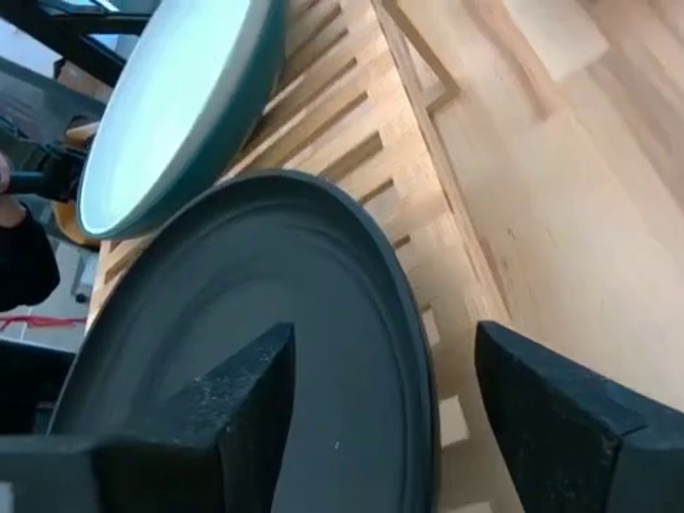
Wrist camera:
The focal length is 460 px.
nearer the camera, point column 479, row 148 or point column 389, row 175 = Point column 389, row 175
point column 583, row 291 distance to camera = 27 cm
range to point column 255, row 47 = 21 cm
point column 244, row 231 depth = 20 cm
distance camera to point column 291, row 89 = 25 cm
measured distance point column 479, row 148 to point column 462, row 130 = 3 cm
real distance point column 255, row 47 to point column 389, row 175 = 9 cm
